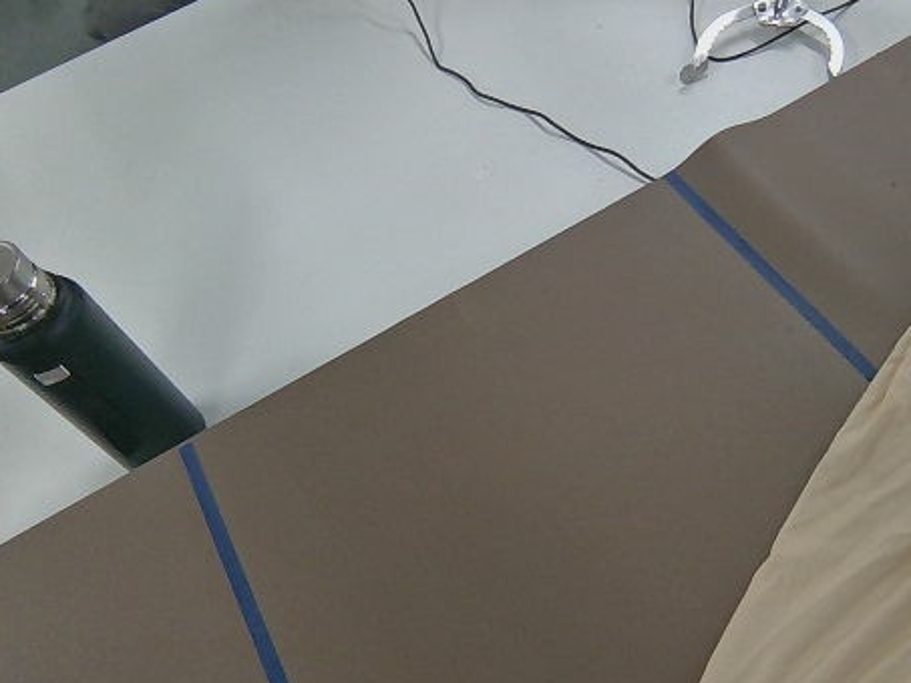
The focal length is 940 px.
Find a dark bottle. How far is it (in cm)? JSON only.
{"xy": [77, 360], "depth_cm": 62.8}
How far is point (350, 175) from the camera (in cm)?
92.3
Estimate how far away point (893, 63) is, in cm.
74.7
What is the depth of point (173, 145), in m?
0.988
